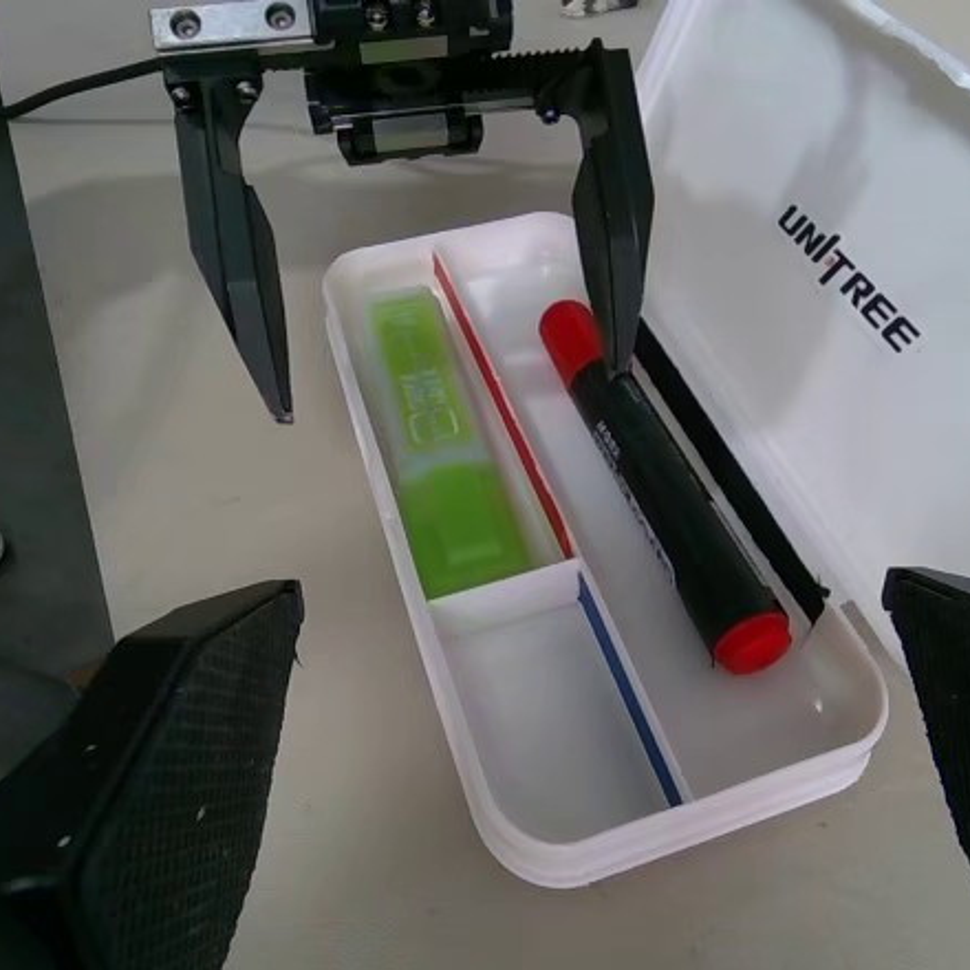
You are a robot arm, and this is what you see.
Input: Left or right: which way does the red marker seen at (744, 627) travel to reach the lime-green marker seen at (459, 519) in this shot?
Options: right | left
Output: left
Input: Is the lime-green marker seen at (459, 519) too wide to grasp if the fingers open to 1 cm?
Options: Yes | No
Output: Yes
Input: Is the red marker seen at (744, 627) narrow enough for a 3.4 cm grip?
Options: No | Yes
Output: Yes
